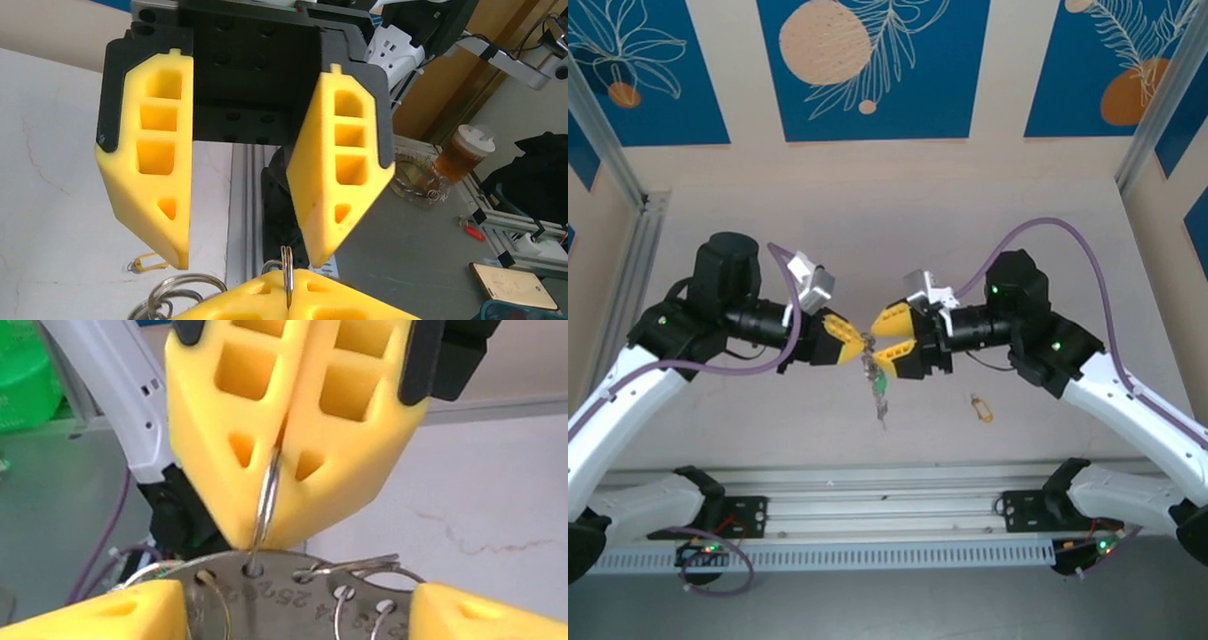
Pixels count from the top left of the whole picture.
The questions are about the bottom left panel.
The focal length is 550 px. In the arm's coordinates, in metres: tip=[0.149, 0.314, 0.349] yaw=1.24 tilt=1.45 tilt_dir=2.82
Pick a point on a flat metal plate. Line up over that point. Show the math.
Flat metal plate: pixel (293, 635)
Where the gripper would land: (304, 634)
Gap right in the picture ≈ -0.002 m
Gap up in the picture ≈ 0.000 m
Picture right, in the arm's axes = (cos(yaw), sin(yaw)) = (cos(1.24), sin(1.24)) = (0.325, 0.946)
Picture up, in the arm's axes = (-sin(yaw), cos(yaw)) = (-0.946, 0.325)
Move = gap right × picture right + gap up × picture up = -0.002 × (0.325, 0.946) + 0.000 × (-0.946, 0.325) = (-0.001, -0.002) m
New position = tip + move = (0.149, 0.314) + (-0.001, -0.002) = (0.148, 0.312) m
Length of the move = √((-0.001)² + (-0.002)²) = 0.002 m
Lined up before the move (within 0.02 m)? 0.002 < 0.02, so yes
